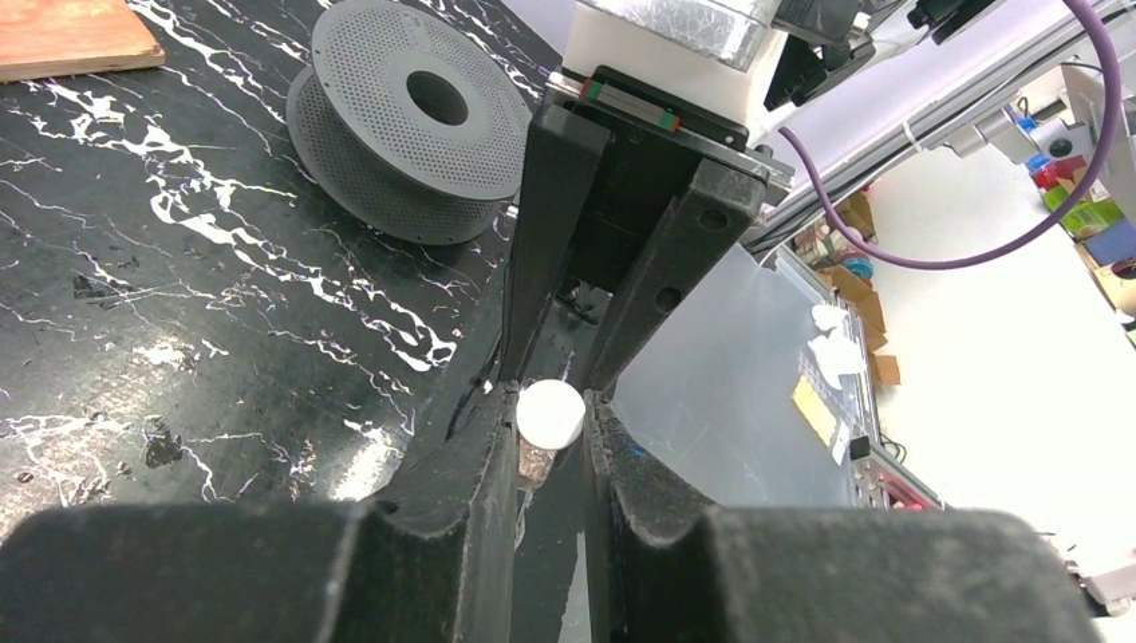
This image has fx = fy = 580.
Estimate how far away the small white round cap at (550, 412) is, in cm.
13.3
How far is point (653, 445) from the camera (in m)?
0.535
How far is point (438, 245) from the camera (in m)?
0.484
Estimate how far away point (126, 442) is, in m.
0.292
